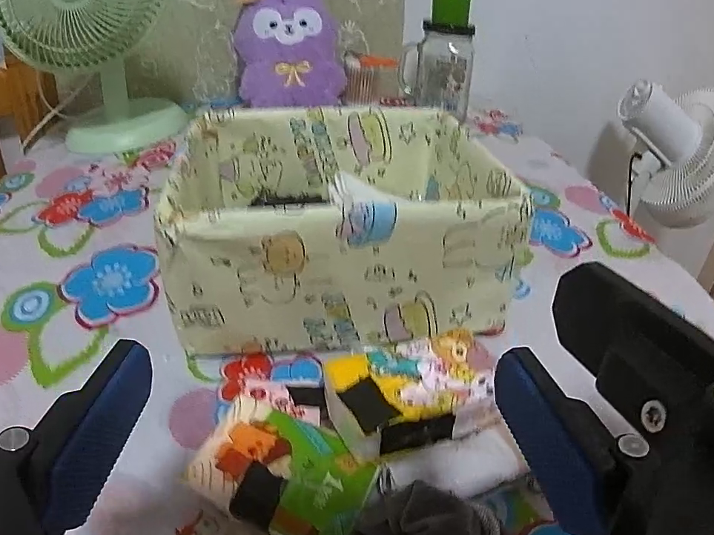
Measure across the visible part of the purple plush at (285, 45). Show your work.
Real size ≈ 13.3 cm
Endpoints: (237, 52), (337, 39)
Apparent size = √((337 - 237)² + (52 - 39)²) = 101 px
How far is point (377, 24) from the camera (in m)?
0.655
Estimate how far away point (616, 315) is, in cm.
6.8
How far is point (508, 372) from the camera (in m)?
0.102
